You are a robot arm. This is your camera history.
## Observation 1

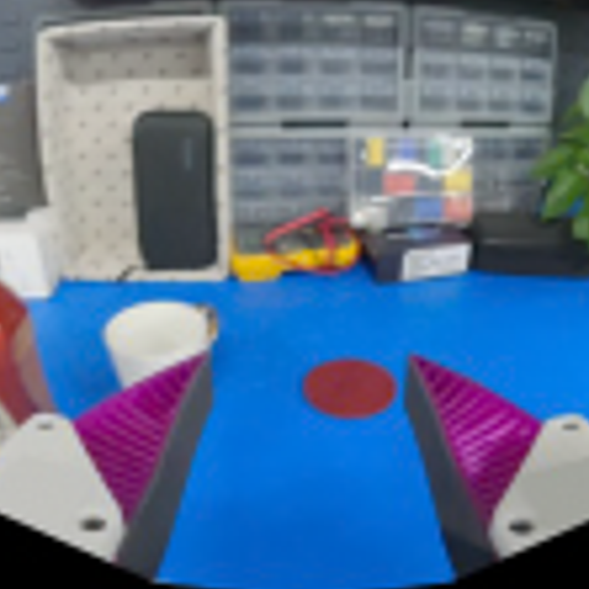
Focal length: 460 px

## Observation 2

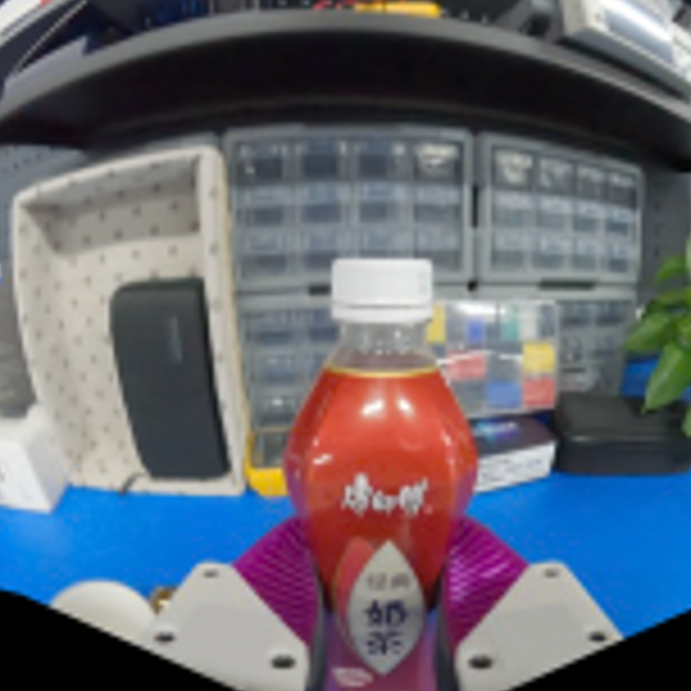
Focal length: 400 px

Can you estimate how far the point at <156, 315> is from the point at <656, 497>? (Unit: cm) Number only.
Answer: 56.1
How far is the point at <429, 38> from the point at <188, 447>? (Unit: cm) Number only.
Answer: 44.7
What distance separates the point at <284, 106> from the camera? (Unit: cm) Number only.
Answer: 50.1
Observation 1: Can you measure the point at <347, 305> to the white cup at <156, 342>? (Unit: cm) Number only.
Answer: 25.6
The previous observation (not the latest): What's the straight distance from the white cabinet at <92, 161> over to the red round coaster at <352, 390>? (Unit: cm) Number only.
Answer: 48.0
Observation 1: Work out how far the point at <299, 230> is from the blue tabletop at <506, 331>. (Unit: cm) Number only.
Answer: 33.2
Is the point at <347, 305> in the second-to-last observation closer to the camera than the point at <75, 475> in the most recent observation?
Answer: no
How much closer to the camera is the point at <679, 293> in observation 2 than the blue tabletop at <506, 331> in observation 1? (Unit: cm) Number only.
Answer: 15.8
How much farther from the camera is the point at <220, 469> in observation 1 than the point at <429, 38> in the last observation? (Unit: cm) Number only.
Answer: 10.6
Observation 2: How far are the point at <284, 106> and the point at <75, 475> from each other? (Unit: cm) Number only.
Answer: 57.4
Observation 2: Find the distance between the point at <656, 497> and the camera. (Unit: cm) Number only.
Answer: 32.0
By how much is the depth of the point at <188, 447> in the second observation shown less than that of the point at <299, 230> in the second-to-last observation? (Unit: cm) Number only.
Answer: 30.3
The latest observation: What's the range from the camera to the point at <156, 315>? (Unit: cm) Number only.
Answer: 33.4
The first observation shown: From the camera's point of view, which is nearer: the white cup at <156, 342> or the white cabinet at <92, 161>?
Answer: white cup
